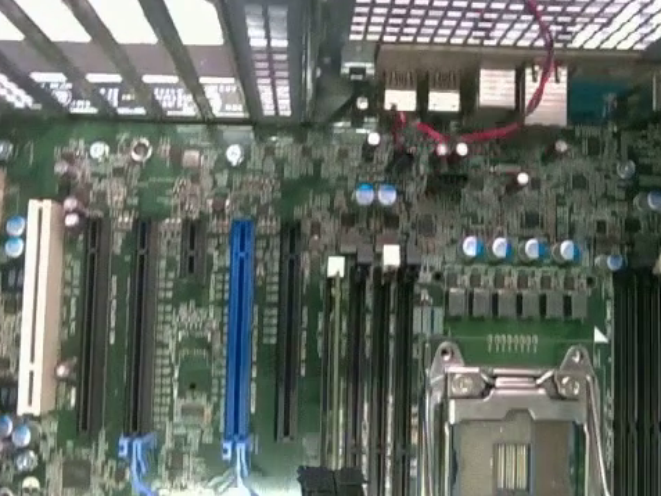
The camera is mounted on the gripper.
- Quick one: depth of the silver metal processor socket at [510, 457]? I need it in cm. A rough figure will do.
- about 23 cm
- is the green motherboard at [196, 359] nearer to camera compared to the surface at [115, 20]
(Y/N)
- N
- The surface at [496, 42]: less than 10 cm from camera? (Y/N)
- N
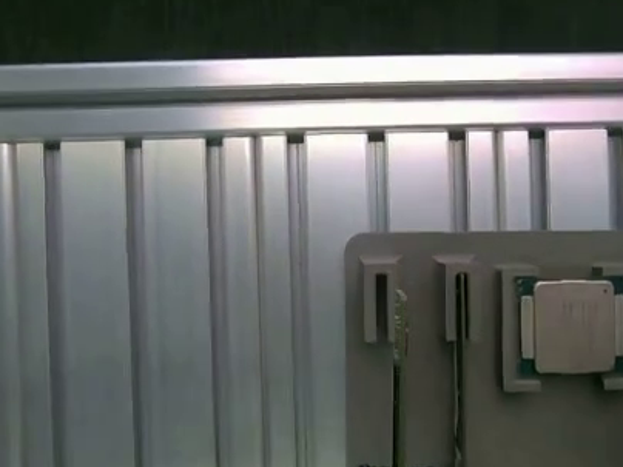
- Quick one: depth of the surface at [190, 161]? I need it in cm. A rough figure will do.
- about 31 cm
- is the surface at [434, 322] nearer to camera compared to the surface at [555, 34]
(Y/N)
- Y
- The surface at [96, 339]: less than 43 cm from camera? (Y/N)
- Y
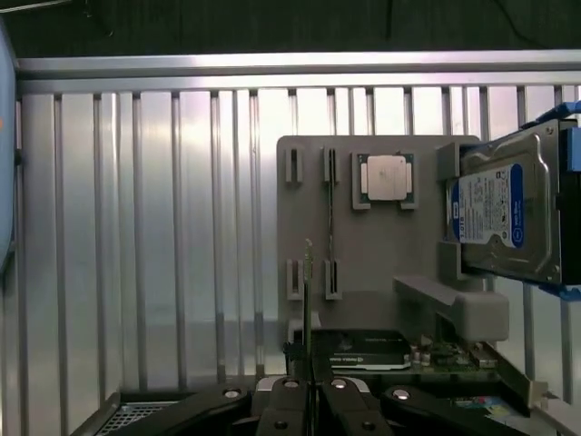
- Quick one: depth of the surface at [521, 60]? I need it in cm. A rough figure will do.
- about 37 cm
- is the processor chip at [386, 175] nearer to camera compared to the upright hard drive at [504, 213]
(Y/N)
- N
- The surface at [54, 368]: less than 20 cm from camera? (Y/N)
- N
